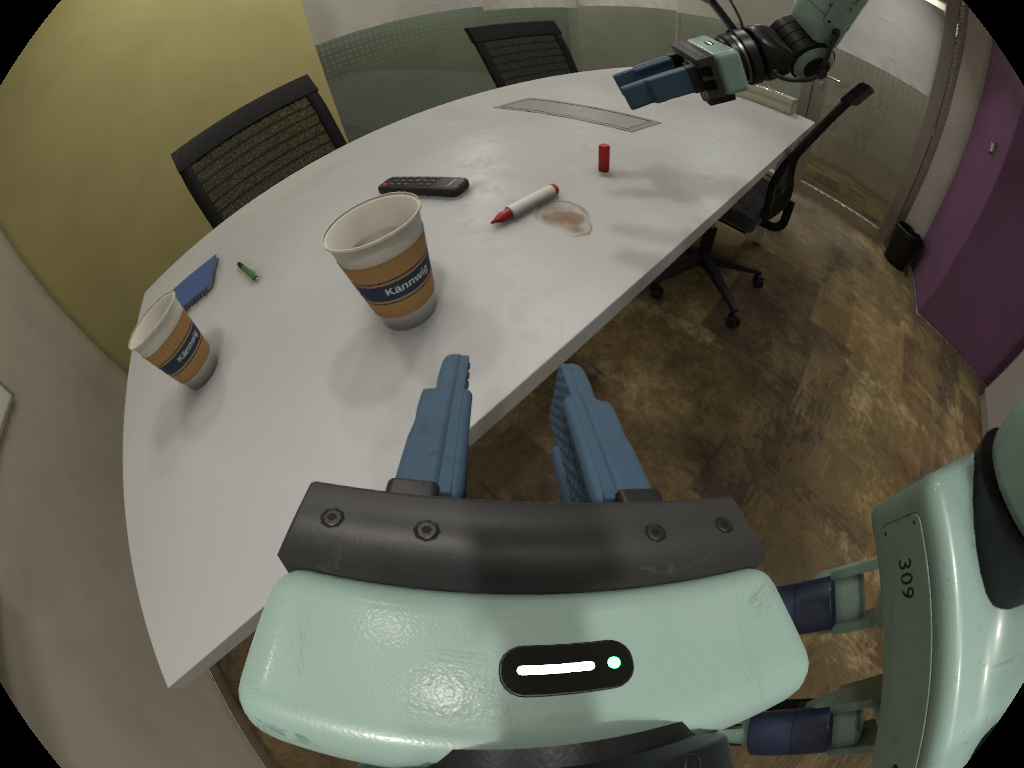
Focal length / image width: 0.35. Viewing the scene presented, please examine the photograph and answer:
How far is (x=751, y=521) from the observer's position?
829 millimetres

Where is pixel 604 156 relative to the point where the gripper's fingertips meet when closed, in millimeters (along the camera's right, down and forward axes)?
(143, -353, 308)

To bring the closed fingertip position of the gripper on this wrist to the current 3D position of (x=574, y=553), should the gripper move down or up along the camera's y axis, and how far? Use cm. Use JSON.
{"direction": "down", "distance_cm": 2.8}

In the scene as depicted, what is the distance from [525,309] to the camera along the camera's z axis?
0.332 meters

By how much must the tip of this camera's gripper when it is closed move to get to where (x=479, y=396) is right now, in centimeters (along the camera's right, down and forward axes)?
(-2.6, 0.8, 13.1)

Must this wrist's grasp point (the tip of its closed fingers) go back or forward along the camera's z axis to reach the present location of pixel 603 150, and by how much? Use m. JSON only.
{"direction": "forward", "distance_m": 0.300}

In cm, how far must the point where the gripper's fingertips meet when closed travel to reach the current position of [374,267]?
17.6

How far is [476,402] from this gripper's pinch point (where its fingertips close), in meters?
0.132

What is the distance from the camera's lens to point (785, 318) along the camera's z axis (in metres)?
1.210

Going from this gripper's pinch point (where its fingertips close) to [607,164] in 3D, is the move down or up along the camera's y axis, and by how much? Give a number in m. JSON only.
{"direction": "up", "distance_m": 0.346}

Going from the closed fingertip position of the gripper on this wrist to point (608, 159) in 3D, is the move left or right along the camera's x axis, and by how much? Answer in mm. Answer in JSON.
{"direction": "right", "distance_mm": 151}

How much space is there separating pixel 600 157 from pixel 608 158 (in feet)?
0.042

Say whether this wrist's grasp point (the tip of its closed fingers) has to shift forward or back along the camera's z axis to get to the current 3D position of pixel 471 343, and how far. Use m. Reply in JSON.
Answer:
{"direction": "forward", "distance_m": 0.163}

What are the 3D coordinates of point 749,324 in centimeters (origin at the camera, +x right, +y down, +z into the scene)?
(96.2, -24.1, 121.3)

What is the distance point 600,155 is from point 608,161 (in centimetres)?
1.6

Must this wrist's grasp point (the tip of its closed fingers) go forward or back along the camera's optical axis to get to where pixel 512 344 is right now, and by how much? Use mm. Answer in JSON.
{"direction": "forward", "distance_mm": 156}

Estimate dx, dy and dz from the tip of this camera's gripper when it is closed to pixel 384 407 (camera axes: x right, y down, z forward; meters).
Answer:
(-0.108, 0.018, 0.136)

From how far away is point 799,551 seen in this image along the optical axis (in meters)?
0.742

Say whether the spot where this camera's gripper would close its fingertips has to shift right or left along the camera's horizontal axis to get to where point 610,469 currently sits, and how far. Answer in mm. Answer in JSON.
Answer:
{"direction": "right", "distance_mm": 27}

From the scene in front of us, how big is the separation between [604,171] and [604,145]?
4.4 cm
